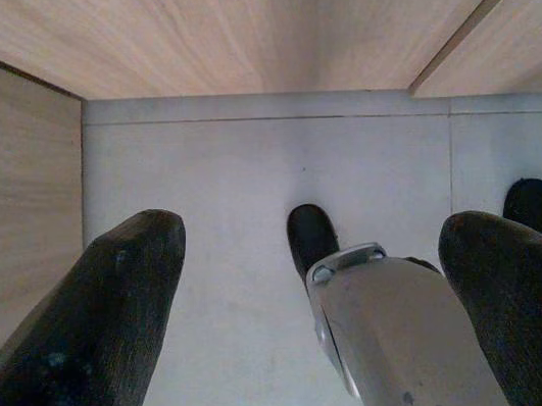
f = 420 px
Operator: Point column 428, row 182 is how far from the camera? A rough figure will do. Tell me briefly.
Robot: Roughly 62 cm from the viewpoint.
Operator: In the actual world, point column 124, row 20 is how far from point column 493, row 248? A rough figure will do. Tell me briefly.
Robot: I get 36 cm.
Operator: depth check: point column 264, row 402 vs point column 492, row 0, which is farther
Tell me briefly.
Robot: Point column 264, row 402 is deeper.
